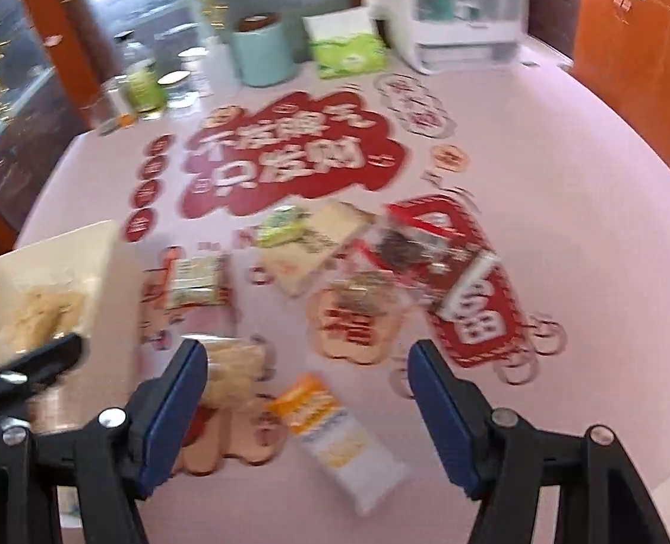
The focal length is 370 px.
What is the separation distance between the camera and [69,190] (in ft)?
1.773

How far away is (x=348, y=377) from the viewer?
1.006 feet

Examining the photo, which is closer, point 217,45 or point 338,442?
point 338,442

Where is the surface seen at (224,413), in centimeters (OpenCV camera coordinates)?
(-9.6, 12.8, 29.6)

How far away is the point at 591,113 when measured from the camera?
488 millimetres

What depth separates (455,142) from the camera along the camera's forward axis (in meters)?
0.468

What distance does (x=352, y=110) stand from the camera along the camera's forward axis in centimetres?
54.4

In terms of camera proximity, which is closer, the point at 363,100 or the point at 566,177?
the point at 566,177

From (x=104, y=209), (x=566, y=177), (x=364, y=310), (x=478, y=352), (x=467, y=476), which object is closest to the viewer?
(x=467, y=476)

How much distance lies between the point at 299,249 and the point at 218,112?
0.392 metres

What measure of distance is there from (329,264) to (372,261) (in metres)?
0.045

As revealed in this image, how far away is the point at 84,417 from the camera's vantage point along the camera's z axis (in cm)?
22.0

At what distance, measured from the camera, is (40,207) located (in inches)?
20.80

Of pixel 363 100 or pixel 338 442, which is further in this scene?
pixel 363 100

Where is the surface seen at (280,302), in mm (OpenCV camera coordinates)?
(-54, 30, 358)

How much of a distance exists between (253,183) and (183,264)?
15.1 cm

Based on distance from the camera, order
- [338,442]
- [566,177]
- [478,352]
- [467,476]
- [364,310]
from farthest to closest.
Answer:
[566,177], [364,310], [478,352], [338,442], [467,476]

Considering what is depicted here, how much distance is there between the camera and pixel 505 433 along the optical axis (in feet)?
0.243

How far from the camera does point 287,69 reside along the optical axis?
0.622m

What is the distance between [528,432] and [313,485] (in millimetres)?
234

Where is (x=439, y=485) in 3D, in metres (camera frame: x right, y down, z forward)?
(0.085, 0.169, 0.244)

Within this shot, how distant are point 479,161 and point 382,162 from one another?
0.132m

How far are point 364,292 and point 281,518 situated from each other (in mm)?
220
